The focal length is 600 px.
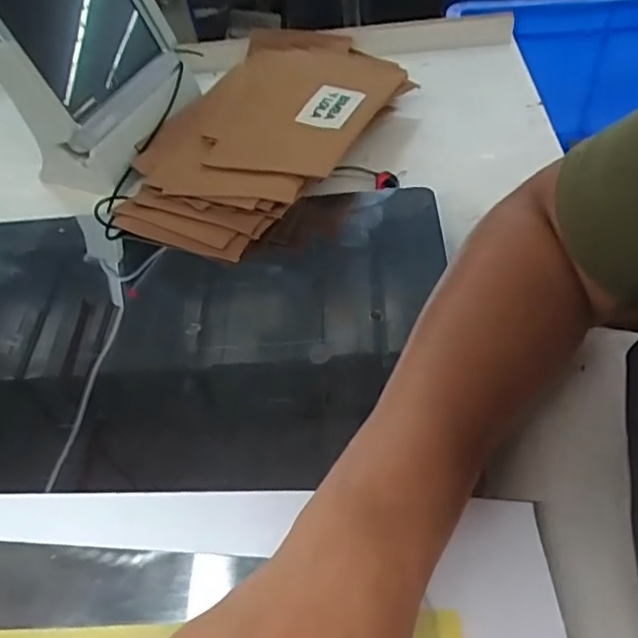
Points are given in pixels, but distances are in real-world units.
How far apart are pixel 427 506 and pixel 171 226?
0.298m

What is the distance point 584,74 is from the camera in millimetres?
809

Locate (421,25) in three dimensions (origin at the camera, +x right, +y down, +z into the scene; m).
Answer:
(0.107, -0.304, 0.622)

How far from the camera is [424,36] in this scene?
622 millimetres

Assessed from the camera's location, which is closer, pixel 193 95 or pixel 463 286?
pixel 463 286

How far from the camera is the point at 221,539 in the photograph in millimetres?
307

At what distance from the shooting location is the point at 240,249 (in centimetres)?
43.2

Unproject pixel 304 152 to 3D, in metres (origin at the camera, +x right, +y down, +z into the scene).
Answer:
(-0.011, -0.134, 0.483)

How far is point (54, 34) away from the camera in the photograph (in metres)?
0.601

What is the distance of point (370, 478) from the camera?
0.801 ft

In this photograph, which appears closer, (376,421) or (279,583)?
(279,583)

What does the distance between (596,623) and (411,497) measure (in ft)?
0.397

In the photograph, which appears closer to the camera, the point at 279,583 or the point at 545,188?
the point at 279,583

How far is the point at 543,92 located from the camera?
32.77 inches

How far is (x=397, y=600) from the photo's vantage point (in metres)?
0.224

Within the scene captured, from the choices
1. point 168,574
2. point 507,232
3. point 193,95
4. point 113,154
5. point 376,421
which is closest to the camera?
point 376,421

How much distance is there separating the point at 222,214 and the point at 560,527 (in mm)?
300

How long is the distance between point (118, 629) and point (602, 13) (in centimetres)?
83.5

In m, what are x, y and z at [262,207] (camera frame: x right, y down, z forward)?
(-0.041, -0.081, 0.435)

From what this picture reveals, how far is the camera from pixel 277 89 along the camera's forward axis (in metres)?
0.506

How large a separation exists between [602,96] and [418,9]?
5.348 ft

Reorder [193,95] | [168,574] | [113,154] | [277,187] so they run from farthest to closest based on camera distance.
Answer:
[193,95]
[113,154]
[277,187]
[168,574]

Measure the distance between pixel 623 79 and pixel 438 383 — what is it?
0.751 meters
